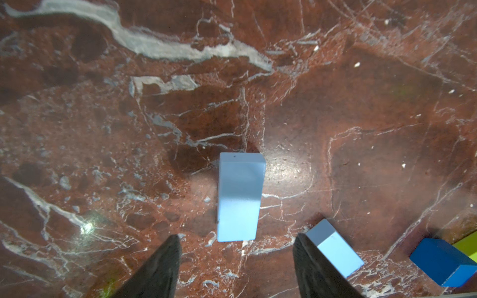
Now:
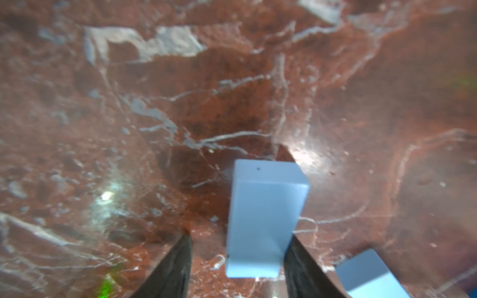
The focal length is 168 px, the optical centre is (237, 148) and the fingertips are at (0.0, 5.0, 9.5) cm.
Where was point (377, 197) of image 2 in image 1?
[318, 175]
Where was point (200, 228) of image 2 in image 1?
[196, 208]
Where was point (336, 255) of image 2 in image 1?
[300, 227]
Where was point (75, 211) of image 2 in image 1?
[104, 199]
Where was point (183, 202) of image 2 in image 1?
[184, 186]
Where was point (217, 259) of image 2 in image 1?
[210, 236]
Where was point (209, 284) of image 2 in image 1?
[204, 261]
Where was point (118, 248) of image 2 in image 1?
[133, 230]
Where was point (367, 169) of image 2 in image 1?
[307, 156]
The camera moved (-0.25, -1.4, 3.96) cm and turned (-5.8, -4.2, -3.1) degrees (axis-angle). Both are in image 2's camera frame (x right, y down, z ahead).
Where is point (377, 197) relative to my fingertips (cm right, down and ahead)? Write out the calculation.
In image 1: (318, 175)
Lens distortion: small
Without the rotation = (318, 175) rotated by (5.8, 4.2, 3.1) degrees = (331, 163)
Parallax in x = 331 - 377 = -46 px
Pixels from centre = 331 - 237 = 94 px
Depth = (focal length * move right - pixels from centre * move ahead) / parallax = (168 * (-0.25) - 94 * 3.96) / (-46) = (-42 - 372.24) / (-46) = -414.24 / (-46) = 9.0 cm
Right of the camera = (x - centre x) * depth / focal length = (377 - 237) * 9.0 / 168 = 7.5 cm
Down from the camera = (y - centre y) * depth / focal length = (197 - 148) * 9.0 / 168 = 2.6 cm
Offset = (right, down, depth) - fingertips = (7.5, 2.6, 9.0) - (0.0, 5.0, 9.5) = (7.5, -2.4, -0.5) cm
Between the fingers? no
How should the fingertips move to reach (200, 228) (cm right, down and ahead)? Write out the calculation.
In image 1: (196, 208)
Lens distortion: small
Without the rotation = (196, 208) rotated by (5.8, 4.2, 3.1) degrees = (207, 187)
Parallax in y = 187 - 228 = -41 px
Pixels from centre = 187 - 148 = 39 px
Depth = (focal length * move down - pixels from centre * move ahead) / parallax = (168 * (-1.4) - 39 * 3.96) / (-41) = (-235.2 - 154.44) / (-41) = -389.64 / (-41) = 9.5 cm
Right of the camera: about -2.1 cm
Down from the camera: about 4.3 cm
Offset = (right, down, depth) - fingertips = (-2.1, 4.3, 9.5) - (0.0, 5.0, 9.5) = (-2.1, -0.7, 0.0) cm
Between the fingers? maybe
